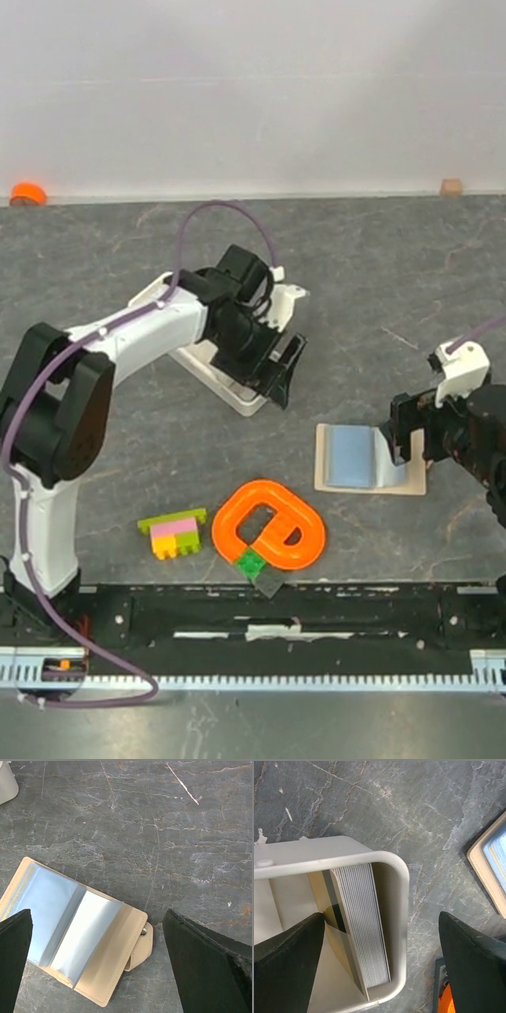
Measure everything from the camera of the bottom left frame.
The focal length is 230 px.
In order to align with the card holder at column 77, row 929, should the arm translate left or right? From the hand's current position, the card holder at column 77, row 929 is to the left.
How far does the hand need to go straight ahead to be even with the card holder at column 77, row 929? In the gripper's forward direction, the gap from the tips to the card holder at column 77, row 929 measures 36 millimetres.
